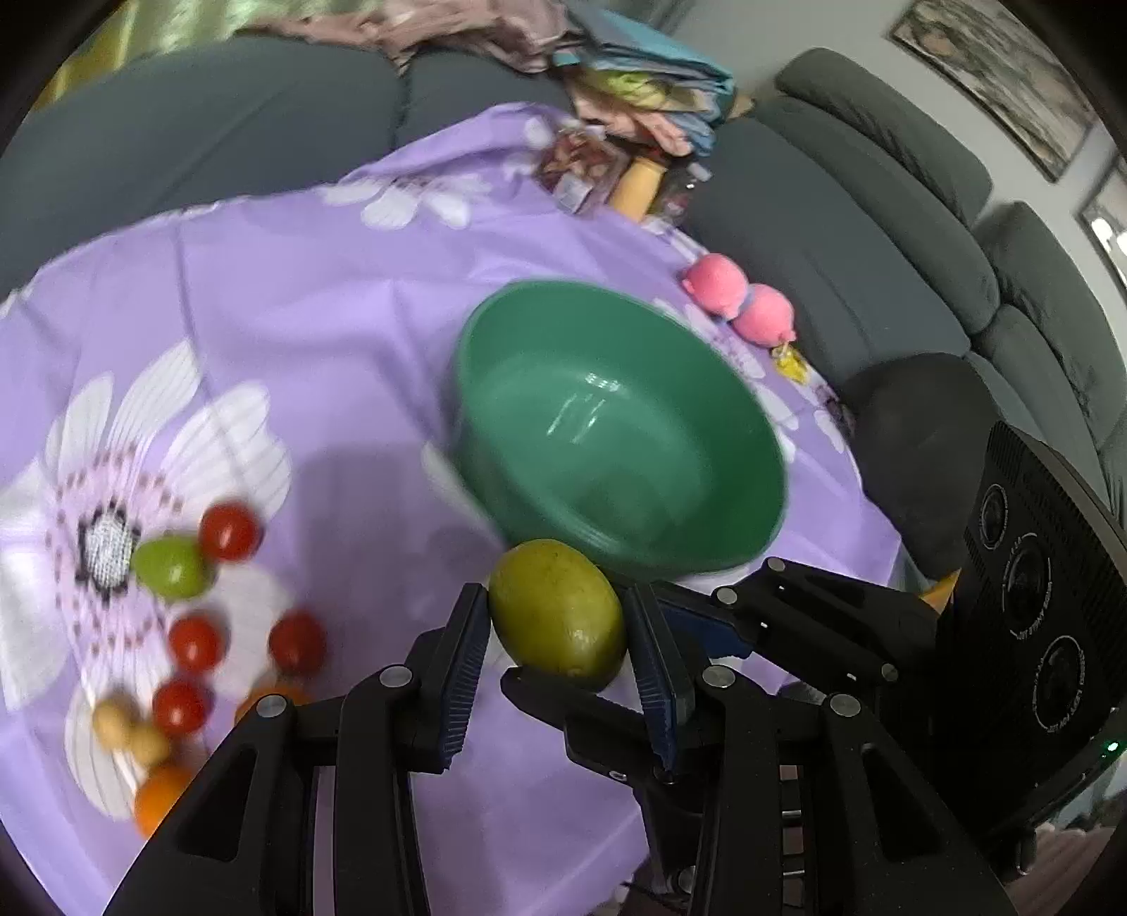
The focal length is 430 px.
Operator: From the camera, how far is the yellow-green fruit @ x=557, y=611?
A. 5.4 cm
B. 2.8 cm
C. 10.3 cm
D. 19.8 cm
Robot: C
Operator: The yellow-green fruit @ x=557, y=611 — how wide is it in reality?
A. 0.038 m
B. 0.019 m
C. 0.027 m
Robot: A
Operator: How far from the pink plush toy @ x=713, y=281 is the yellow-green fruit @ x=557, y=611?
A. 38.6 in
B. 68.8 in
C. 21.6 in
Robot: C
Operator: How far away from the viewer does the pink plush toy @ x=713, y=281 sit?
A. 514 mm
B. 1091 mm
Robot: A
